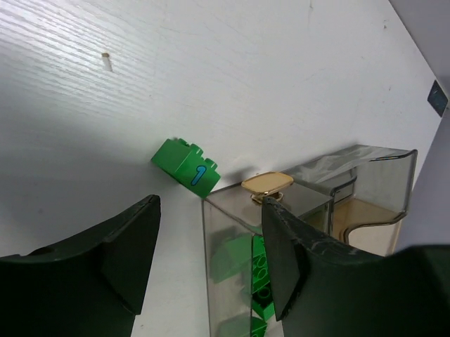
How far forward is the green lego at x=178, y=158, measured from the fingertips along where the gripper points? Answer: Estimated 30 millimetres.
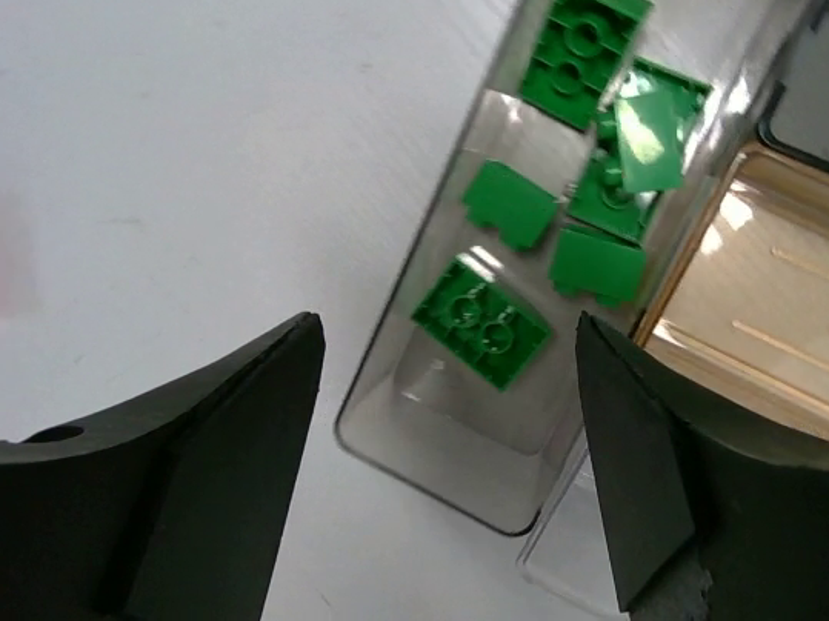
How far forward is the green brick at x=502, y=199, measured from the fingertips along where the gripper points? Answer: Estimated 74 millimetres.
